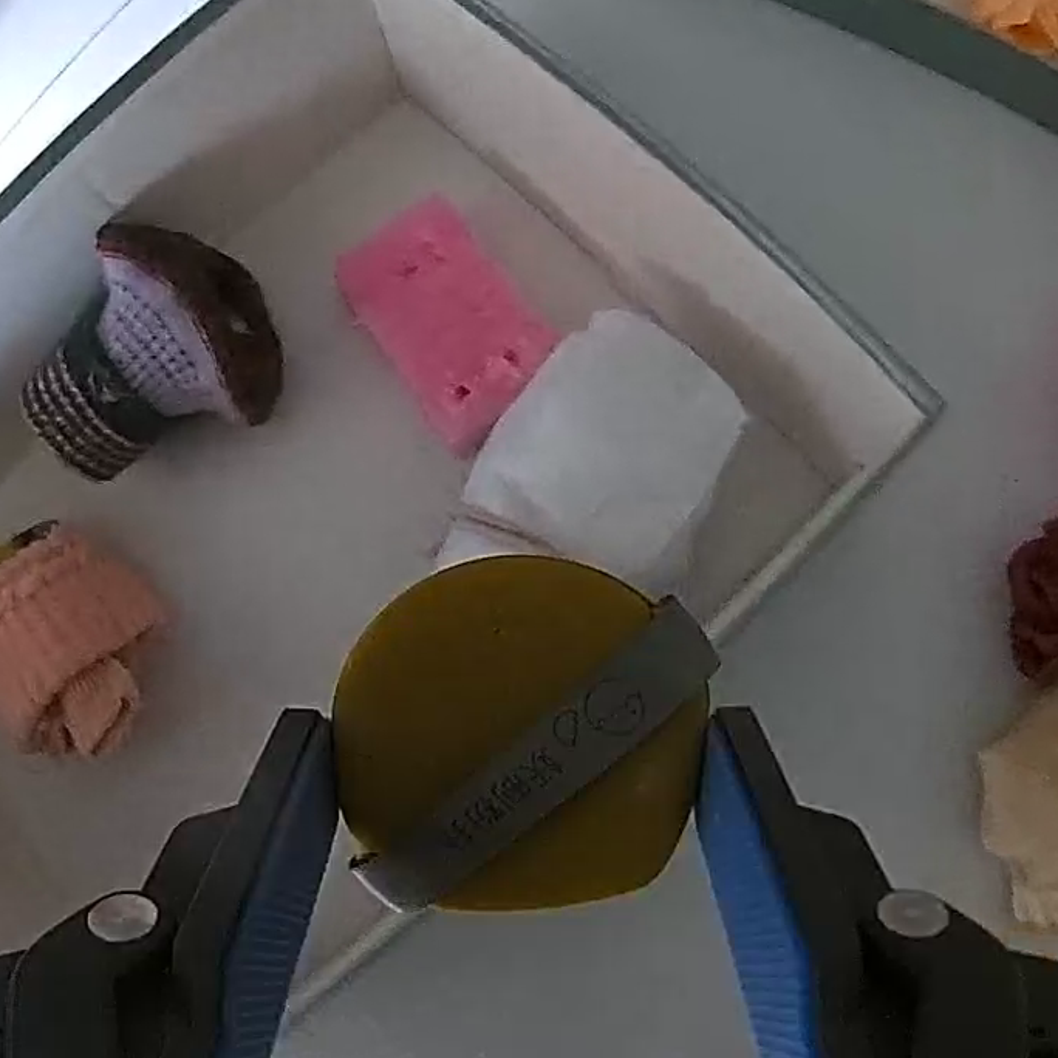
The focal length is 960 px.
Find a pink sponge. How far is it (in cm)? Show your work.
Location: (438, 337)
Edge pixels: (393, 365), (506, 271)
Apparent span = sqrt((506 - 393)^2 + (365 - 271)^2) = 147 px
Actual span: about 4.4 cm
Distance = focal length * actual span / apparent span = 960 * 4.4 / 147 = 28.7 cm
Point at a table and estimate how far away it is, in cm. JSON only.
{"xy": [879, 183], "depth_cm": 28.7}
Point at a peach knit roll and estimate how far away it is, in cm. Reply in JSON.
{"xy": [51, 655], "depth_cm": 24.6}
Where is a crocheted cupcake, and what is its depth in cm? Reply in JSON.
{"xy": [167, 353], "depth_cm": 25.8}
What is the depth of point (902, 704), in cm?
26.3
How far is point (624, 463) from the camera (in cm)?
23.4
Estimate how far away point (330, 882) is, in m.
0.274
